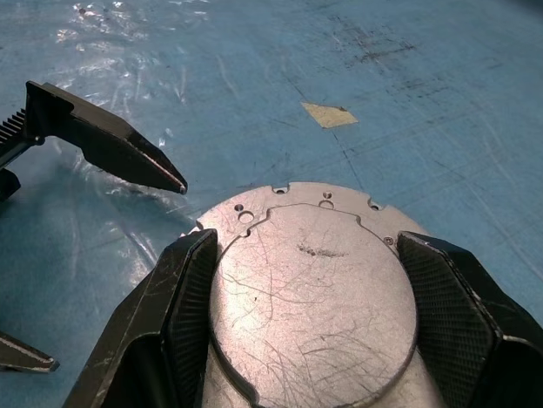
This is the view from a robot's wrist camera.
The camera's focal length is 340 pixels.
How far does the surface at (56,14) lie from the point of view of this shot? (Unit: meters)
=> I'd say 0.256 m.
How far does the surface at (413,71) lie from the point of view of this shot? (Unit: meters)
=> I'd say 0.246 m.
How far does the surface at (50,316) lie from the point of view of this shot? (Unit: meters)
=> I'd say 0.124 m.
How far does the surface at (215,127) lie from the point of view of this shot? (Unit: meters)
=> I'd say 0.194 m.
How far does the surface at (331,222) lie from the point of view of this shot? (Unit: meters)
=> I'd say 0.104 m.
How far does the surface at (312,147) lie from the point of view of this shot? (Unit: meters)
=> I'd say 0.190 m.
